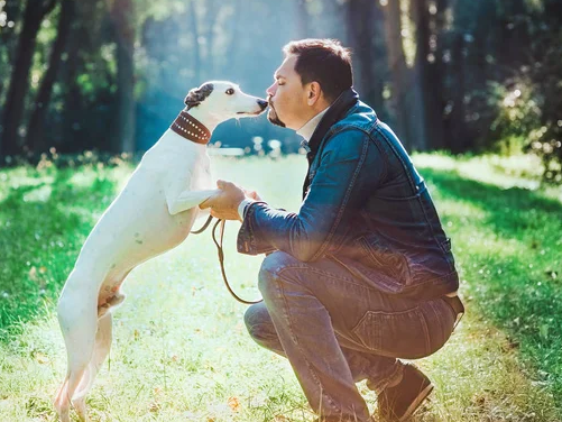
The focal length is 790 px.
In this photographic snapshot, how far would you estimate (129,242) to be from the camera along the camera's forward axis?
140 inches

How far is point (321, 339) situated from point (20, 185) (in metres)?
9.71

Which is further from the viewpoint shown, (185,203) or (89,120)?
(89,120)

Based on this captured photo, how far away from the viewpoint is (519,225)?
28.9 ft

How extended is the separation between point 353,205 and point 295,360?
71 cm

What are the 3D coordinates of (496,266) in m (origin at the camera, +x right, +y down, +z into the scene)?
(1.81, 0.47, 6.65)

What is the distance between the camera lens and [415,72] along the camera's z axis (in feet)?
70.6

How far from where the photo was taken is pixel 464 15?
84.1 feet

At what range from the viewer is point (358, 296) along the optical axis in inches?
131

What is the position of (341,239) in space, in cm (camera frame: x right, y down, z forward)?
(25, 12, 330)

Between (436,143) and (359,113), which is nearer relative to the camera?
(359,113)

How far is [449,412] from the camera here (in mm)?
3676

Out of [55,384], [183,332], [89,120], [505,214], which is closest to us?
[55,384]

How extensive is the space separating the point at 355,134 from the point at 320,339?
0.86 meters

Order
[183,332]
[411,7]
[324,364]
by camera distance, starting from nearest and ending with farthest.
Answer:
[324,364], [183,332], [411,7]

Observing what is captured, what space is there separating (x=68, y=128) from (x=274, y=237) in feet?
89.8

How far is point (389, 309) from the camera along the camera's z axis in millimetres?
3342

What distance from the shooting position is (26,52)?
2141 cm

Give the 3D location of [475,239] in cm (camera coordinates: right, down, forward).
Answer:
(193, 28, 785)

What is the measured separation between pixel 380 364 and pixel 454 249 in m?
4.03

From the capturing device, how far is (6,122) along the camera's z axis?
22537 mm

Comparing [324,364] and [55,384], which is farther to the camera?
[55,384]

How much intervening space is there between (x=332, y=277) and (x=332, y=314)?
0.55 ft
